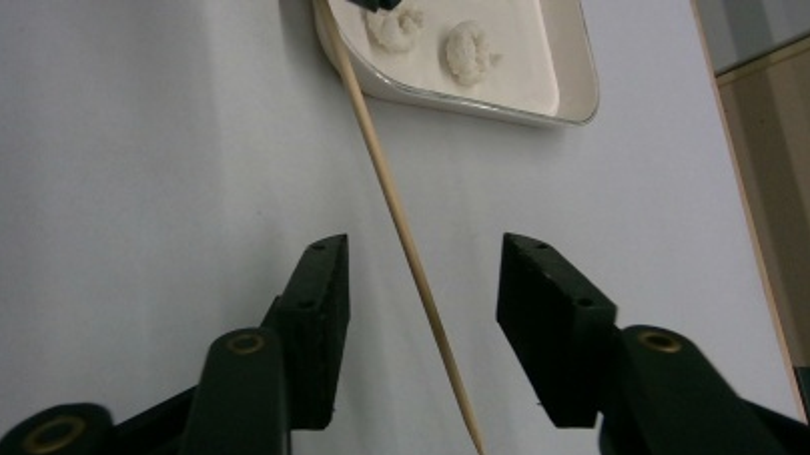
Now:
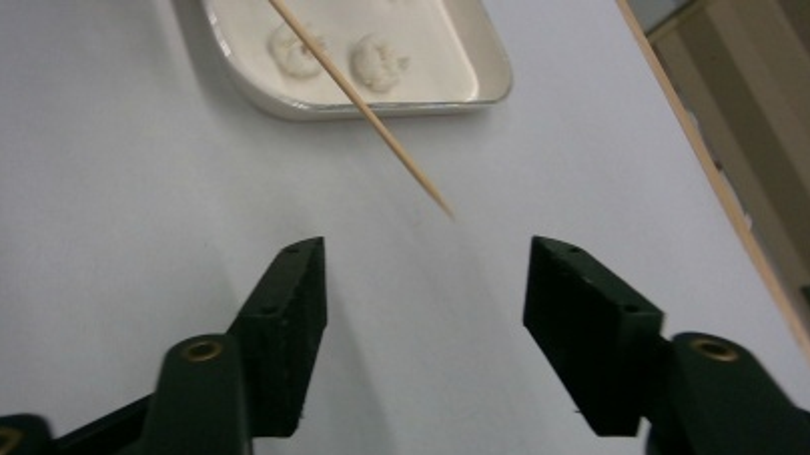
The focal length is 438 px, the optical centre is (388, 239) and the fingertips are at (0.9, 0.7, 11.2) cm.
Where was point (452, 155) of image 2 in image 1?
[520, 168]
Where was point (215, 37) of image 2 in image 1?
out of view
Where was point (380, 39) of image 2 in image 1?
[479, 29]
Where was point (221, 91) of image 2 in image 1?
[305, 46]
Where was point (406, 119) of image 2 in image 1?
[483, 120]
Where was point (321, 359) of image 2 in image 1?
[346, 354]
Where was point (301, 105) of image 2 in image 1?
[391, 82]
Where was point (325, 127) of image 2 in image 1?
[403, 110]
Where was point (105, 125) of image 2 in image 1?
[177, 58]
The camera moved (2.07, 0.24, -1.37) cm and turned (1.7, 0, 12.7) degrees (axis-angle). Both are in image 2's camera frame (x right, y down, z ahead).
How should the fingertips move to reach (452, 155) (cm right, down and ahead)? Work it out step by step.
Same point in image 1: (520, 168)
Lens distortion: small
Without the rotation = (520, 168) rotated by (-1.7, 0, -12.7) degrees = (502, 154)
Parallax in x = 502 - 452 = 50 px
Pixels from centre = 502 - 388 = 114 px
Depth = (focal length × move right - pixels from centre × move ahead) / parallax = (438 × 2.07 - 114 × (-1.37)) / 50 = (906.66 - (-156.18)) / 50 = 1062.84 / 50 = 21.3 cm
Right of the camera = (x - centre x) × depth / focal length = (452 - 388) × 21.3 / 438 = 3.1 cm
Down from the camera = (y - centre y) × depth / focal length = (155 - 239) × 21.3 / 438 = -4.1 cm
Offset = (right, down, depth) - fingertips = (3.1, -4.1, 21.3) - (0.9, 0.7, 11.2) = (2.2, -4.8, 10.1) cm
Between the fingers? no
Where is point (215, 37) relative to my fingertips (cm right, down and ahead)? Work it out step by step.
Same point in image 1: out of view, so can't triangulate
Depth ≈ 14.3 cm
Right of the camera = (x - centre x) × depth / focal length = (215 - 388) × 14.3 / 438 = -5.6 cm
Down from the camera = (y - centre y) × depth / focal length = (37 - 239) × 14.3 / 438 = -6.6 cm
Offset = (right, down, depth) - fingertips = (-5.6, -6.6, 14.3) - (0.9, 0.7, 11.2) = (-6.5, -7.3, 3.1) cm
Between the fingers? no
